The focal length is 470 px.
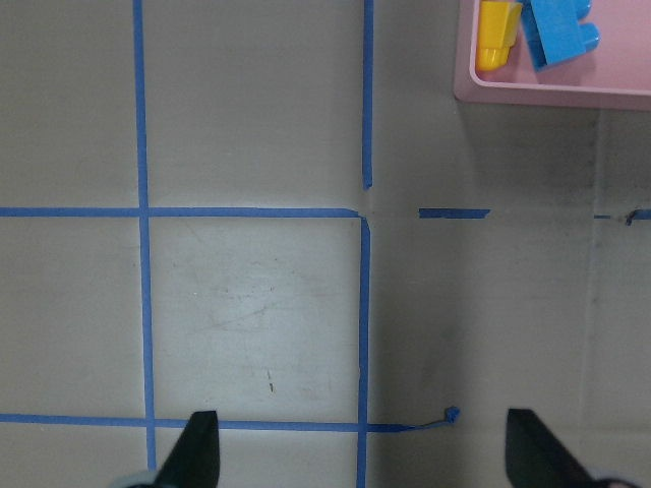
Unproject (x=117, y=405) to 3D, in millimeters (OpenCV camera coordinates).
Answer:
(-244, 186, 540)

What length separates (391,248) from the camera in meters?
0.507

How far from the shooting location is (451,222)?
501mm

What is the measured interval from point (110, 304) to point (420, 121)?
0.395 m

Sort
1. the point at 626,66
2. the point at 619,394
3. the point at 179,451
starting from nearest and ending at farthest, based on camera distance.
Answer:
the point at 179,451, the point at 626,66, the point at 619,394

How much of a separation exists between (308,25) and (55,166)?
0.313 metres

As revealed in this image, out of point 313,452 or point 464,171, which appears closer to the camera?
point 464,171

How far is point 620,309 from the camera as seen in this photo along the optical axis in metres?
0.503

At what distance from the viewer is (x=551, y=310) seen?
0.507 meters

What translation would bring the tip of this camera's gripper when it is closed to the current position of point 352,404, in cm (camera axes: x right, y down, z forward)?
(1.3, 12.2, 36.7)

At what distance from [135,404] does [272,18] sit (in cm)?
45.1

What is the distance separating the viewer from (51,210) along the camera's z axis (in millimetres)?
518

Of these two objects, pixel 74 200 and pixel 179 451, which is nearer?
pixel 179 451

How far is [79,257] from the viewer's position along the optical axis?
523 millimetres

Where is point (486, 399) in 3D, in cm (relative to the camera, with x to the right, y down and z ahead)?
(17.3, 17.3, 52.0)

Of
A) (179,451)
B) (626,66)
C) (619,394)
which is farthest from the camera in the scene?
(619,394)

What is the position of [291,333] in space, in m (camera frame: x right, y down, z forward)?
(-0.043, 0.101, 0.522)

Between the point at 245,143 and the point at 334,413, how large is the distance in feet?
1.029

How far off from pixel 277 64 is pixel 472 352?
373mm

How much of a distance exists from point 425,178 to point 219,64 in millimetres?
248

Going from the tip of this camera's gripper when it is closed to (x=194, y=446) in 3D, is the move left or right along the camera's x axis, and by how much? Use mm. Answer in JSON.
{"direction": "left", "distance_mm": 47}

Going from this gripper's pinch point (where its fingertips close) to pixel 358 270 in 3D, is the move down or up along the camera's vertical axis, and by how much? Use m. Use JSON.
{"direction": "up", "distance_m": 0.028}

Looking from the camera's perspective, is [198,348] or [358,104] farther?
[198,348]

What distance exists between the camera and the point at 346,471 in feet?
1.758

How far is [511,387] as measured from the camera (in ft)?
1.698

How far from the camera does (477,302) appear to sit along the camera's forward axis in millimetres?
509

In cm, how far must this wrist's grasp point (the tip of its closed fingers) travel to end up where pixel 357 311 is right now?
35.6
